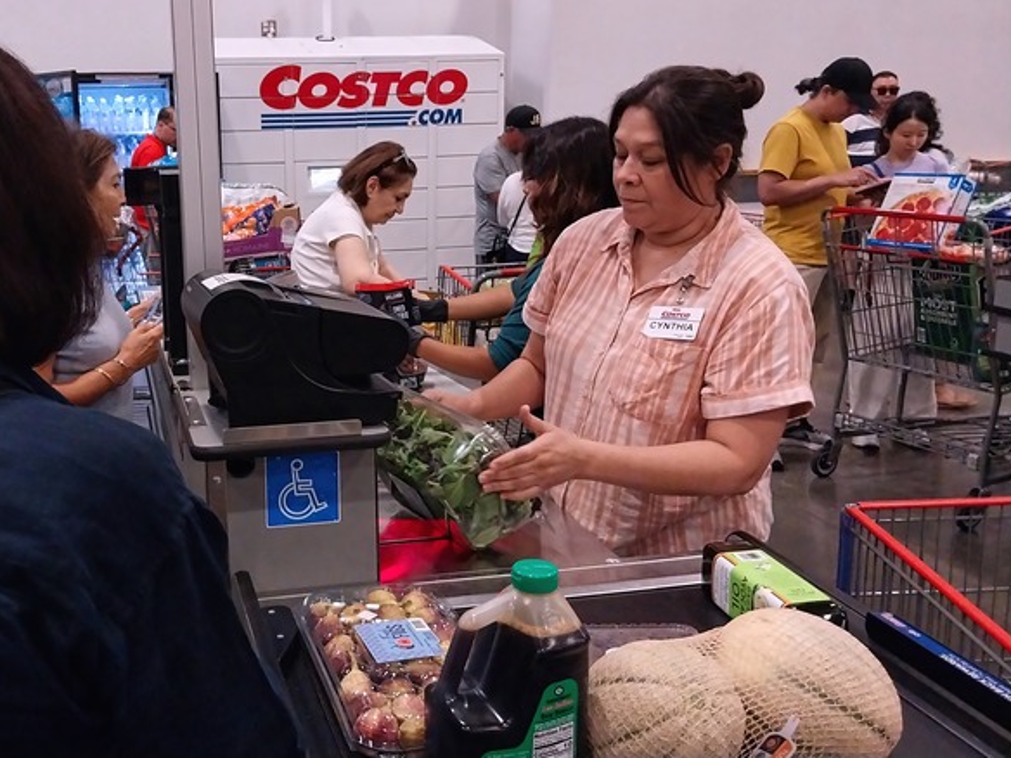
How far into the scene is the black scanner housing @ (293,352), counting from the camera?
2.29 m
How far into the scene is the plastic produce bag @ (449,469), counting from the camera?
2.51 m
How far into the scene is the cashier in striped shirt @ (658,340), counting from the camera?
2.72 m
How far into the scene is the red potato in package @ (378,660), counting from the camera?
2.09 m
